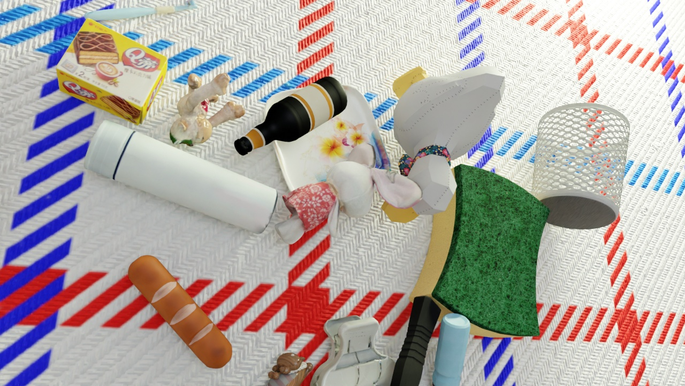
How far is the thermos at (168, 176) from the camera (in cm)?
62.4
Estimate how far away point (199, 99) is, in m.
0.615
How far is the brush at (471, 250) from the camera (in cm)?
79.4
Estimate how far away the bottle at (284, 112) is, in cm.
69.6
